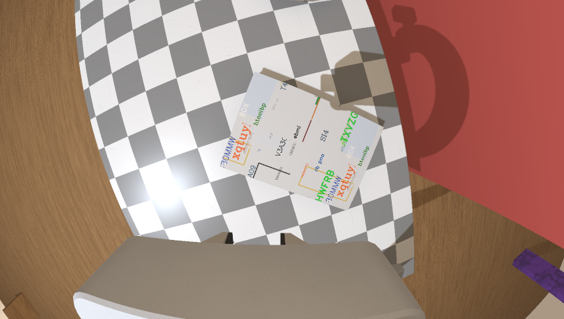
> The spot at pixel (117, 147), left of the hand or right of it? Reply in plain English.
Relative to the gripper, the spot at pixel (117, 147) is on the left.
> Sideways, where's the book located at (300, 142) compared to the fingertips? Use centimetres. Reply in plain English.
The left/right gap between the gripper fingers and the book located at (300, 142) measures 4.7 centimetres right.
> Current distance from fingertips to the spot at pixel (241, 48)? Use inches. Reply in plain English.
The separation between the fingertips and the spot at pixel (241, 48) measures 11.0 inches.
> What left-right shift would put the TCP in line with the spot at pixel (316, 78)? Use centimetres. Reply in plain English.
The side offset from the fingertips to the spot at pixel (316, 78) works out to 7.3 centimetres right.
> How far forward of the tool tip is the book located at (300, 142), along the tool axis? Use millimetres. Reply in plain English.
Projected onto the approach axis, the distance from the fingertips to the book located at (300, 142) comes to 203 millimetres.
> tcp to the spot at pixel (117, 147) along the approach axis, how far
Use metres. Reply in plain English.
Moving straight along its axis, the tool tip reaches the level of the spot at pixel (117, 147) after 0.213 metres.
